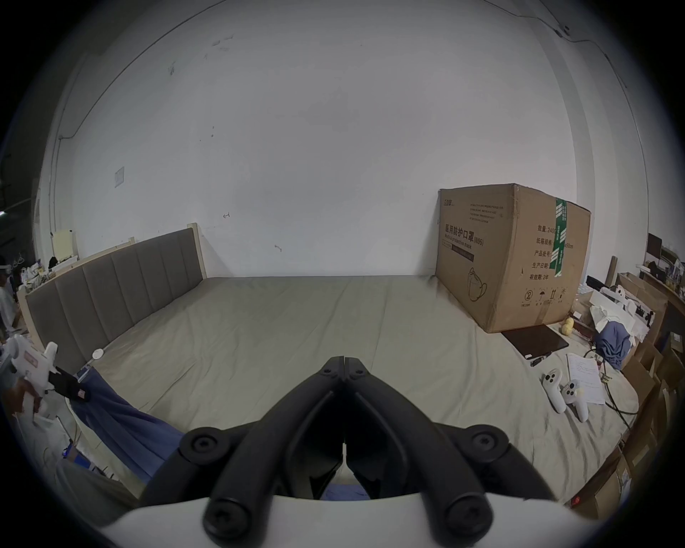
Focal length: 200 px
> How far would I have to move to get from point (323, 344) to point (215, 258) in a straight line? [m]
approximately 1.045 m
> Tell me: point (374, 182) or point (215, 339), which is nearer the camera?
point (215, 339)
> Estimate the camera's range to point (215, 258). [m]
approximately 1.183 m
> does point (323, 344) sit further than 0.34 m away from the lens
(yes/no)
yes
> Given 0.7 m, is point (395, 132) nearer the camera than that? (yes/no)
no
> Point (275, 353) closer than point (496, 173)? (yes/no)
yes
